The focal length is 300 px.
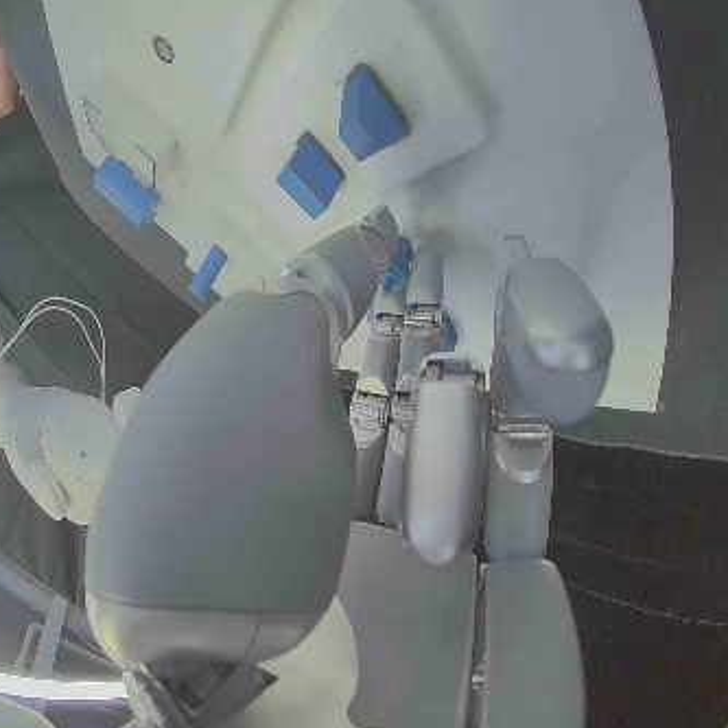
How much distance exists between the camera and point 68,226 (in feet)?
2.36

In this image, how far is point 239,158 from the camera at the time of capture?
0.443ft

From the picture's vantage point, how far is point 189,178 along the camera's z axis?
17.2 centimetres

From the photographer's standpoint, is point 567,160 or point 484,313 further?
point 484,313

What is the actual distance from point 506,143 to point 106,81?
21.6cm

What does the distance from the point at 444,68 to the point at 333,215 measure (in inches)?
3.29

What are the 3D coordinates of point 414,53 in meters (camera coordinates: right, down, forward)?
(0.017, -0.068, 0.065)

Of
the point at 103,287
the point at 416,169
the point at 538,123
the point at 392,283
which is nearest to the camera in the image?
the point at 538,123

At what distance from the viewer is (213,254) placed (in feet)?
0.70

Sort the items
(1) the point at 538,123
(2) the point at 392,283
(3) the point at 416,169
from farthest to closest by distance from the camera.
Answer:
(2) the point at 392,283, (3) the point at 416,169, (1) the point at 538,123

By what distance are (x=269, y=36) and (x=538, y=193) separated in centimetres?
10.2

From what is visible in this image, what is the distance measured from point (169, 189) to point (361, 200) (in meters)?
0.19

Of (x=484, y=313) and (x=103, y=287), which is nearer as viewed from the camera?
(x=484, y=313)

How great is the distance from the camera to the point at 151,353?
947 millimetres

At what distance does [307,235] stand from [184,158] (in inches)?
3.87

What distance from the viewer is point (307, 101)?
90mm

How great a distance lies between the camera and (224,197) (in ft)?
0.57

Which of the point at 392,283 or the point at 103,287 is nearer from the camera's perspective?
the point at 392,283

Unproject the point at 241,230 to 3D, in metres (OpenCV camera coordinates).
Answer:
(-0.088, -0.078, 0.194)

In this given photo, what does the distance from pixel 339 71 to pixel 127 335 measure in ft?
3.95

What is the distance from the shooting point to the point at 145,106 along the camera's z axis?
0.12 metres

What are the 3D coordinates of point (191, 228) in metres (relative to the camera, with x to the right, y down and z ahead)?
(-0.162, -0.104, 0.238)

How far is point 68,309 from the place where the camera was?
0.73 metres
